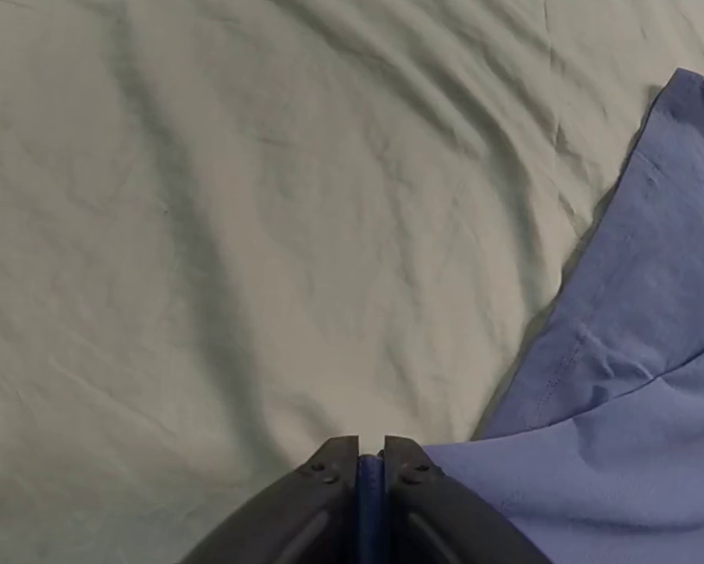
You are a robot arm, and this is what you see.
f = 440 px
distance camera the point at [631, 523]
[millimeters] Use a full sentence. In this image, the depth of the point at [631, 523] is roughly 139 mm.
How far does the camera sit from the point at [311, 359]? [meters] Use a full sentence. The distance between the lens and the point at [311, 359] is 0.160 m.
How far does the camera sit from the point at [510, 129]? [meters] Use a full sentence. The camera sees the point at [510, 129] at a depth of 0.222 m.
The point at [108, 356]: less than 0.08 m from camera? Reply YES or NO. NO
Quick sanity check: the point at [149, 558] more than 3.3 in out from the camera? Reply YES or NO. YES
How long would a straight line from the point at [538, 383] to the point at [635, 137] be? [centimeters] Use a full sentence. The distance separating the point at [538, 383] and the point at [635, 137] is roughly 18.9 cm.
